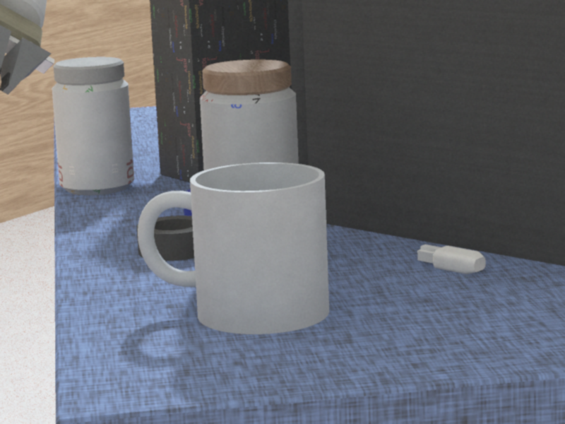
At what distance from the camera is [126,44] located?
552.2cm

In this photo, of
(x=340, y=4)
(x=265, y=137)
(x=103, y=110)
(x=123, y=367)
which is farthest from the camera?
(x=103, y=110)

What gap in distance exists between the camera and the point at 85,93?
1209 mm

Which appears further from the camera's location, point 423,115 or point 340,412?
point 423,115

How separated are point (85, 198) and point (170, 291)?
0.281 meters

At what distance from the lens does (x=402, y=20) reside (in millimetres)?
1028

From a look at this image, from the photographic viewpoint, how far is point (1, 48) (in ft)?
4.236

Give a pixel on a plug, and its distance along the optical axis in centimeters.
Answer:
(452,258), 97.4 centimeters

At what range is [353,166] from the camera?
1.084 m

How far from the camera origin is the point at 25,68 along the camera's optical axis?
4.267ft

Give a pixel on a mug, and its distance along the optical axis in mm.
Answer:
[251, 246], 861 mm

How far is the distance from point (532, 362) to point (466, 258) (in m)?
0.168

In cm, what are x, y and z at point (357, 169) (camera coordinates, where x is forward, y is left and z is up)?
(108.2, -5.3, 3.0)

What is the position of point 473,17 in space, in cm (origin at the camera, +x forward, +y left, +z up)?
(98.9, -12.4, 12.6)

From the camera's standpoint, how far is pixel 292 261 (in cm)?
86.8

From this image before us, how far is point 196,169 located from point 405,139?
0.842ft

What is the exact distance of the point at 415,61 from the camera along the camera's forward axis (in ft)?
3.372

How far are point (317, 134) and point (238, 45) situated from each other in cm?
18.4

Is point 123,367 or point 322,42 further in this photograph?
point 322,42
